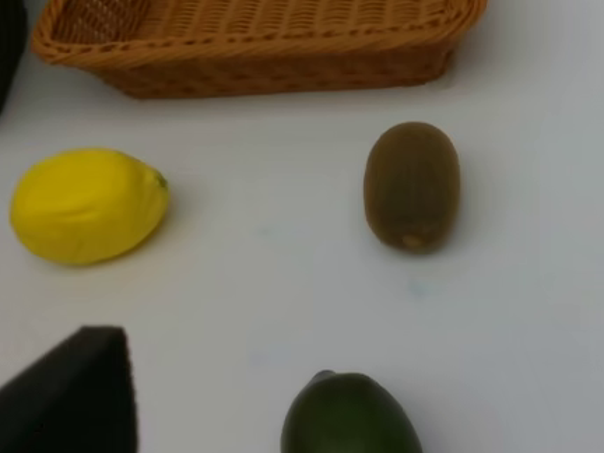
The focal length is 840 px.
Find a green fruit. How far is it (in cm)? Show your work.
Pixel: (354, 434)
Edge pixels: (284, 424), (411, 424)
Size in the image = 411 - 284 = 127 px
Real size ~ 5.4 cm
Depth = focal length * real size / size in the image = 840 * 5.4 / 127 = 35.7 cm
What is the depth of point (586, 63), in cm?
54.1
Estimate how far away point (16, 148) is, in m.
0.571
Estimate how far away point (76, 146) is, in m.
0.564
